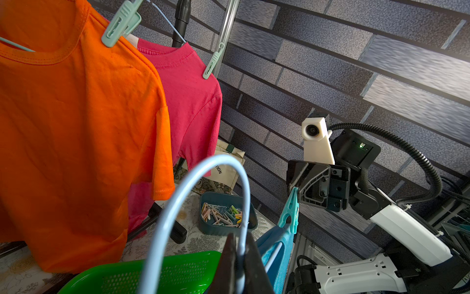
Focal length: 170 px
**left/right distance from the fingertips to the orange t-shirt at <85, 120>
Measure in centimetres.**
left by 22.3 cm

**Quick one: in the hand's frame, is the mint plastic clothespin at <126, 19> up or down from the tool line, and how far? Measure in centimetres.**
up by 12.5 cm

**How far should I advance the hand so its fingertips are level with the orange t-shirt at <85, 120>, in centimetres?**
about 17.0 cm

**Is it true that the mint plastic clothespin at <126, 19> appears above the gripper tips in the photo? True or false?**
true

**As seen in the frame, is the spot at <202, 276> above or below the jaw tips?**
below

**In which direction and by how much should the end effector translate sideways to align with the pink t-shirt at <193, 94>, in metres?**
left by 0.100 m

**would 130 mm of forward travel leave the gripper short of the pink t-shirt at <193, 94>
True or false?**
true

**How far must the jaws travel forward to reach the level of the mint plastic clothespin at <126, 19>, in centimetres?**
about 18.1 cm

